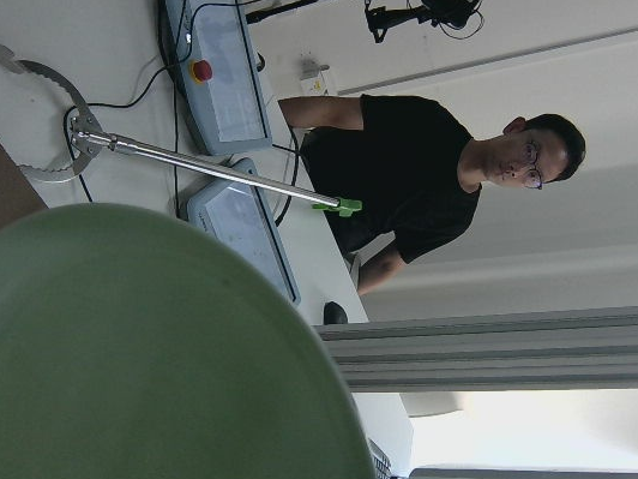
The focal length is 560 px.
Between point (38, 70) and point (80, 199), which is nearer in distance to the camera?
point (38, 70)

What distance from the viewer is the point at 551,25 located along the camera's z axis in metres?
2.035

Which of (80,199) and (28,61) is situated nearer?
(28,61)

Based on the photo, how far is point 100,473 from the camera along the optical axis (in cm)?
21.2

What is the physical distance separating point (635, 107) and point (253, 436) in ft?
7.714

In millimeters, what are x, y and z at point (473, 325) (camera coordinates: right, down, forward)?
(120, 67, 432)

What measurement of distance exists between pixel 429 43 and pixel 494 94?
1.101ft

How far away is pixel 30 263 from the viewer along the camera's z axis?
21.3 centimetres

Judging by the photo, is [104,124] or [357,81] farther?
[357,81]

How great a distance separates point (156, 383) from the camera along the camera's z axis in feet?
0.701

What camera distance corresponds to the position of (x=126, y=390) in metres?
0.216

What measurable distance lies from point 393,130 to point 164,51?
84.1 cm

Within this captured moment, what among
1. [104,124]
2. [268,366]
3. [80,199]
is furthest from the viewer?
[104,124]

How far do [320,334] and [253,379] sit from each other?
290 millimetres

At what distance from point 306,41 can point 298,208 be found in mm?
1418

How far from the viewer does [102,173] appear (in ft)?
2.279

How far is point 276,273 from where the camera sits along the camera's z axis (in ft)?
3.318

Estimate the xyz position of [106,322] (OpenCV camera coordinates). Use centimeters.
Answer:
(-8.2, 3.2, 21.8)

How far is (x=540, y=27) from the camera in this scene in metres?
2.050

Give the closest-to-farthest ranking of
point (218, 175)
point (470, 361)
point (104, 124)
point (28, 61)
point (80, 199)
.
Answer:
point (470, 361)
point (28, 61)
point (80, 199)
point (104, 124)
point (218, 175)

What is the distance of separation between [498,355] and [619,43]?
2.026 m

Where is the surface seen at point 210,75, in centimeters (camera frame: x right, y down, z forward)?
(-16.4, -24.9, 84.8)

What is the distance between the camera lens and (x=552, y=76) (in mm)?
2144
